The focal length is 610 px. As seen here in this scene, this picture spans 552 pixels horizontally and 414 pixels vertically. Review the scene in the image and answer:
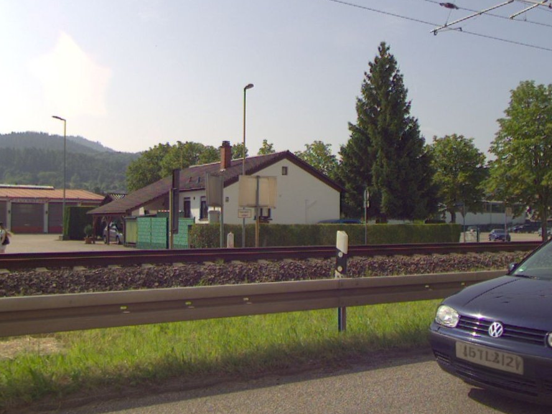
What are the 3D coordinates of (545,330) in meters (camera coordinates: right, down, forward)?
(2.41, 1.07, 5.77)

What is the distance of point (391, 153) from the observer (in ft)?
139

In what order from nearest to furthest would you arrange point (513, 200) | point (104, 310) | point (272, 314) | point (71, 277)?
point (104, 310)
point (272, 314)
point (71, 277)
point (513, 200)

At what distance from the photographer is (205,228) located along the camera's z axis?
99.2 feet

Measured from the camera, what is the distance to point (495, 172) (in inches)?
1949

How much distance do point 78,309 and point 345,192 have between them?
38146 mm

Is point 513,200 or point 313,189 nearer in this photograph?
point 313,189

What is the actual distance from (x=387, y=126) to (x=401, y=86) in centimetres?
332

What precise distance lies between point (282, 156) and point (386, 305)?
100.0 ft

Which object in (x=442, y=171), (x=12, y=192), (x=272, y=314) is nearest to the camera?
(x=272, y=314)

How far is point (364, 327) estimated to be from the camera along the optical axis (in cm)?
702

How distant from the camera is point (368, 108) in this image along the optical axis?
4483 centimetres

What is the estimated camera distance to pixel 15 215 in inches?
2799

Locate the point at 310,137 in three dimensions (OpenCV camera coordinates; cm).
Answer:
(347, -706, 6545)

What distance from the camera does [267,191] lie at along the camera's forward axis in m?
18.0

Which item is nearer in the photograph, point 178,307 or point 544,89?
point 178,307

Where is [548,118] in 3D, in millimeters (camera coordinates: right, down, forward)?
(18751, -5878, 44310)

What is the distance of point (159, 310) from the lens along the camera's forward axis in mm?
5636

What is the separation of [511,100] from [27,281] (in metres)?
46.4

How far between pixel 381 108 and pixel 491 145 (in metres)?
10.1

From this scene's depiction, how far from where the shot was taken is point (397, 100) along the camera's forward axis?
4307 centimetres

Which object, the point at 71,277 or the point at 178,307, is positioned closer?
the point at 178,307

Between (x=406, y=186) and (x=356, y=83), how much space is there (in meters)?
8.34
